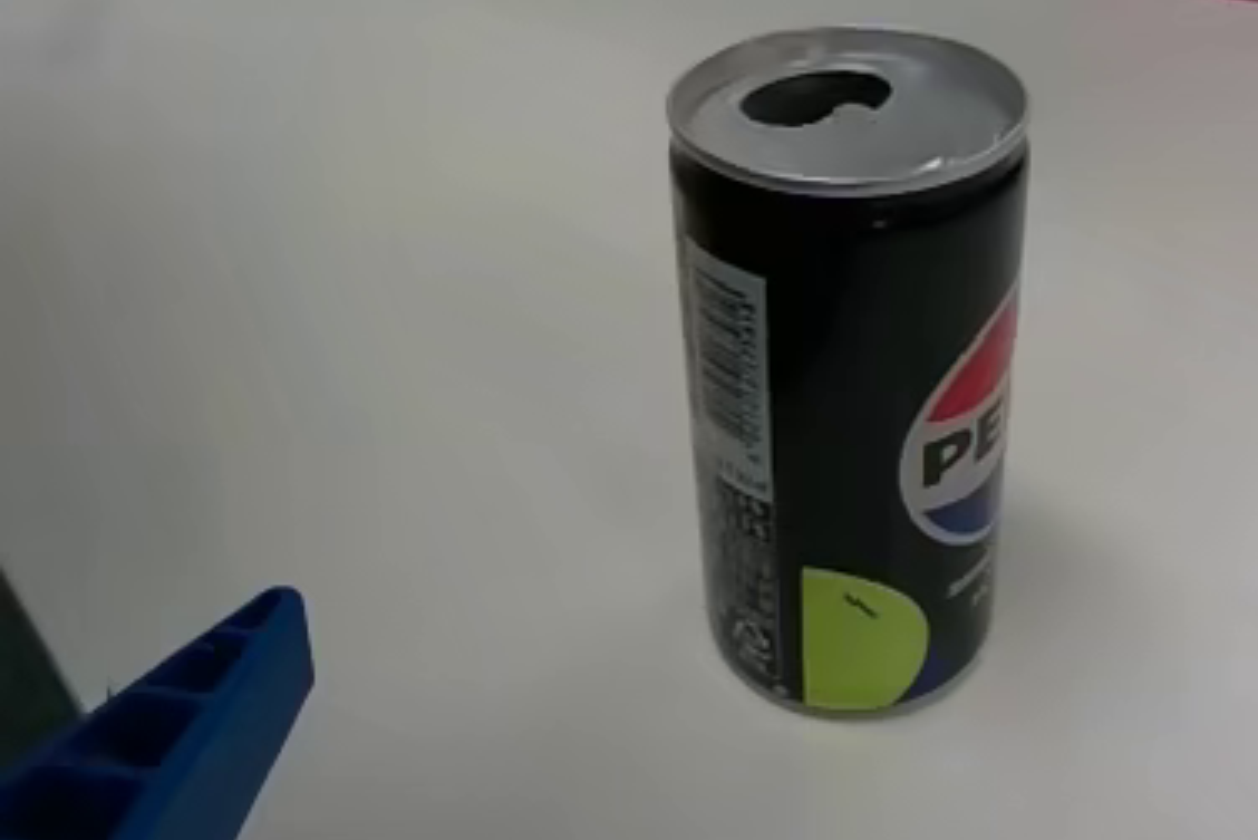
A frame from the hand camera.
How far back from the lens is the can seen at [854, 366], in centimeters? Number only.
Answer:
18.2
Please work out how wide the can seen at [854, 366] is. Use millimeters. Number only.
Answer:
49
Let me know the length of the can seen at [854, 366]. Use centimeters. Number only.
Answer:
11.3
